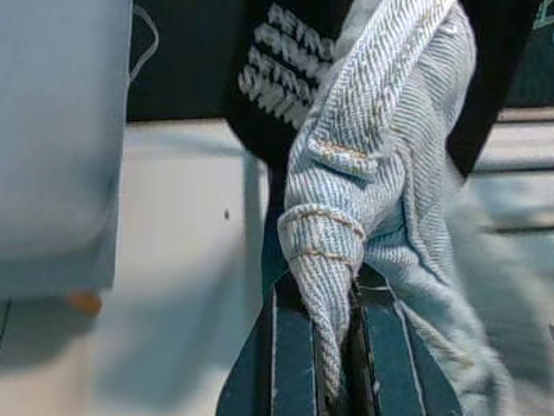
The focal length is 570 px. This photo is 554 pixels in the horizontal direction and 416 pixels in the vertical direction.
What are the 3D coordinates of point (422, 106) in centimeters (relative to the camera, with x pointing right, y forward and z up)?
(2.8, 10.8, 2.0)

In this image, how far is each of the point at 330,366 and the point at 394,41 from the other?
2.44 inches

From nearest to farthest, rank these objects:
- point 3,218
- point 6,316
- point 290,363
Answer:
point 290,363
point 3,218
point 6,316

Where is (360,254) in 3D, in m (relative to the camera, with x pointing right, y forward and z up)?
(0.014, 0.092, -0.007)

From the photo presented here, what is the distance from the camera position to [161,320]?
893mm

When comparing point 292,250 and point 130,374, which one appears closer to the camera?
point 292,250

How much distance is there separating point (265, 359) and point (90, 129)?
644mm

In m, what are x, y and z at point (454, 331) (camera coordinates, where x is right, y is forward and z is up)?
(0.038, 0.122, -0.027)

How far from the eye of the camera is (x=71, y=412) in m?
0.820

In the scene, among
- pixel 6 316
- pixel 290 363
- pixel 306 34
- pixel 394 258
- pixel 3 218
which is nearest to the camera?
pixel 290 363

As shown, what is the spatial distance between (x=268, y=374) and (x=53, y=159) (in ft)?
2.077

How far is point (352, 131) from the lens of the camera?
0.100 metres

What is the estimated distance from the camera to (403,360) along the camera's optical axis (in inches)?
3.00

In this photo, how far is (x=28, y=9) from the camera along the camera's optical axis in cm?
80.3

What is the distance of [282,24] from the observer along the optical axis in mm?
380

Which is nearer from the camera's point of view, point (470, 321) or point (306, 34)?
point (470, 321)

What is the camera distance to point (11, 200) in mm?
632

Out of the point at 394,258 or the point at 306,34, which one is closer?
the point at 394,258

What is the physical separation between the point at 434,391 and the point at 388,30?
0.067 meters

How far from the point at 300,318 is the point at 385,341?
0.48 inches

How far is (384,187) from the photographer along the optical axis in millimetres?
102

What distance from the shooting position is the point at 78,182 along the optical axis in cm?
64.8
